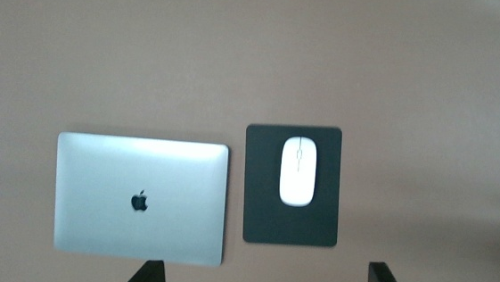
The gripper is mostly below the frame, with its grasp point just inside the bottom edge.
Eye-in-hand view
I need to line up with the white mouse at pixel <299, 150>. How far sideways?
3.0 cm right

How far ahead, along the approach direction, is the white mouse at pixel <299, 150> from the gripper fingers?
roughly 42.6 cm

